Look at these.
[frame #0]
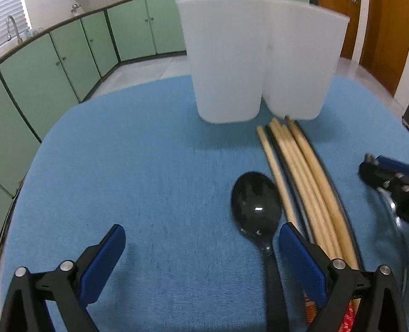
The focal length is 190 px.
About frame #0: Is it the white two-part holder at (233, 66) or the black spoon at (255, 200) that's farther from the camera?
The white two-part holder

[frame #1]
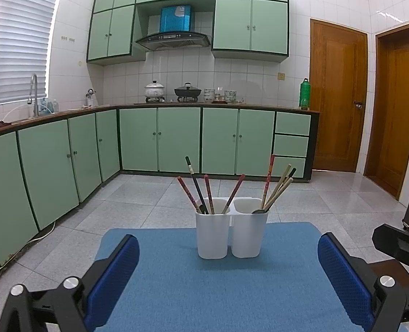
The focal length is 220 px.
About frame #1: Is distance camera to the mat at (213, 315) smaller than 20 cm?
No

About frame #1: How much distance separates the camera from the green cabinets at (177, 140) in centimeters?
226.7 cm

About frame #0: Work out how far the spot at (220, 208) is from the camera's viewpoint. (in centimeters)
12.7 cm

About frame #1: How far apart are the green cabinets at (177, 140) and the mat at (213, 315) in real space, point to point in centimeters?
204.1 cm

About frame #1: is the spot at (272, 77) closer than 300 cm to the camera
Yes

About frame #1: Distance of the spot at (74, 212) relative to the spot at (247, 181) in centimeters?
167.0 cm

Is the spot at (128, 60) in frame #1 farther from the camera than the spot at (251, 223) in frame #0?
Yes

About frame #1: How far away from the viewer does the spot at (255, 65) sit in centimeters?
241.3 cm

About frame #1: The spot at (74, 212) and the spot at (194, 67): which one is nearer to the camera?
The spot at (74, 212)

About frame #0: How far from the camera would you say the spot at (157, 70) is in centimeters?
154.0 cm

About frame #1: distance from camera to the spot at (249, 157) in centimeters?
222.2 cm

